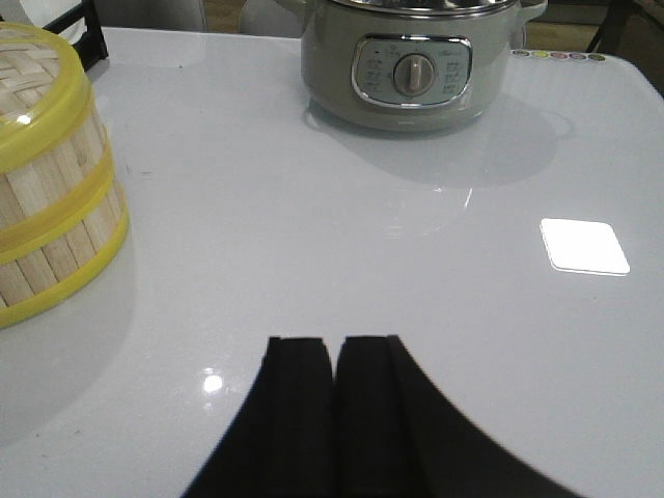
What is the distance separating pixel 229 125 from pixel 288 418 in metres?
0.552

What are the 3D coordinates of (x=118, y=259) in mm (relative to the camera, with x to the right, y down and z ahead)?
(-174, 19, 427)

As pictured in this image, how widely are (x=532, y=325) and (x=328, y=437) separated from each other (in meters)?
0.331

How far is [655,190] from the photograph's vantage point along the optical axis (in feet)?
1.717

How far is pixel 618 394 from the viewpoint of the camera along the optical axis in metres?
0.342

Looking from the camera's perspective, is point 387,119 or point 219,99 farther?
point 219,99

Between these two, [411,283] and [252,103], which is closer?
[411,283]

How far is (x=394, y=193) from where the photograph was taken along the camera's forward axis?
0.501 m

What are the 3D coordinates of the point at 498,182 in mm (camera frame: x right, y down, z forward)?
(174, -56, 525)

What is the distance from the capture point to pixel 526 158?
0.563 metres

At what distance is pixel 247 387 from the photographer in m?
0.338

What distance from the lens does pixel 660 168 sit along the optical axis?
0.554 metres

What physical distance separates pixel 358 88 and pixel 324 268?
0.219m

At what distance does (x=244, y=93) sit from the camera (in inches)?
26.13

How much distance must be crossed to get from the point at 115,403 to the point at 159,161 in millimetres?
284

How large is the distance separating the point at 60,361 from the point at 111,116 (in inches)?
13.84

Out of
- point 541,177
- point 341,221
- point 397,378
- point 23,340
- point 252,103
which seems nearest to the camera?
point 397,378

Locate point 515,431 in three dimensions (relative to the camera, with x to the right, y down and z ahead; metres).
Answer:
(0.116, 0.120, 0.319)

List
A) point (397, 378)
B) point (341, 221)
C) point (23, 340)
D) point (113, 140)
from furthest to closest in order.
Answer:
point (113, 140), point (341, 221), point (23, 340), point (397, 378)

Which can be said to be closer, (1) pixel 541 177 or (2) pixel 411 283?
(2) pixel 411 283

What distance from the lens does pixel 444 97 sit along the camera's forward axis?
20.86 inches

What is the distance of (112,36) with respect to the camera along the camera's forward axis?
31.20 inches

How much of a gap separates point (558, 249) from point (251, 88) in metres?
0.430
